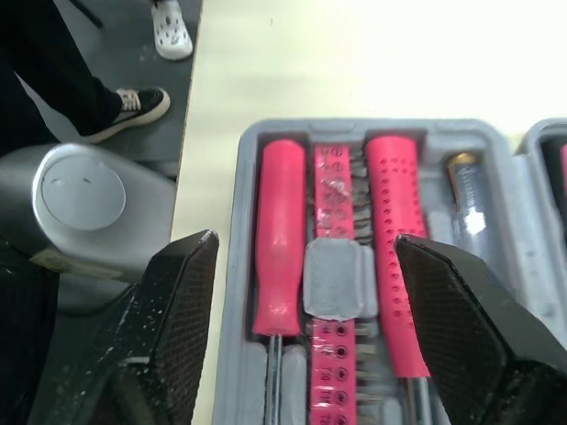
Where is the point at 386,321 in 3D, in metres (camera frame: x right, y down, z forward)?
(0.039, 0.042, 0.136)

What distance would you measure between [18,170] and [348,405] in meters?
0.243

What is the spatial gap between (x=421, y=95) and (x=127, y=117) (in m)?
0.961

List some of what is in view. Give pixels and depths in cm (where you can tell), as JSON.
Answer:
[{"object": "red screwdriver", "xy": [278, 271], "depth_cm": 13.9}, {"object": "pink-handled hammer", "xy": [396, 271]}]

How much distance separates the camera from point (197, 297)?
0.260ft

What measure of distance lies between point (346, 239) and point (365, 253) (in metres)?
0.010

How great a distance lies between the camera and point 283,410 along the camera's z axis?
0.413 ft

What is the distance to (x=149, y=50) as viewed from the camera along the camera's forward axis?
1149 mm

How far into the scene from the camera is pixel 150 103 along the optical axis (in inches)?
39.62

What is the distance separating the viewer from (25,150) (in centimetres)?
24.6

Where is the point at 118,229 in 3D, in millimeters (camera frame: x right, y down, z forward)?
(-119, 12, 256)

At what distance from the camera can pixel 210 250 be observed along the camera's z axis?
0.102 metres

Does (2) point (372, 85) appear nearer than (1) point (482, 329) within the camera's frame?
No

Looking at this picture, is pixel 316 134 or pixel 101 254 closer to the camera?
pixel 316 134

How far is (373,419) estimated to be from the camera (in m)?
0.128

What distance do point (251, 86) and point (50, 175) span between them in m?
0.145

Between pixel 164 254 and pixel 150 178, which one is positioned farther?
pixel 150 178

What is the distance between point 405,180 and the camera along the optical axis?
155 mm
